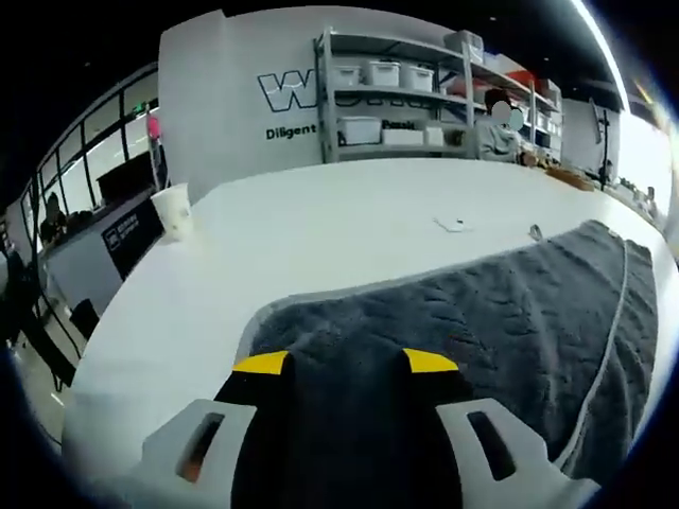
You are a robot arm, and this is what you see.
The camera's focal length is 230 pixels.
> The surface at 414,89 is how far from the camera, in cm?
~156.0 cm
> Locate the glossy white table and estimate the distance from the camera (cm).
318,228, 28.3 cm
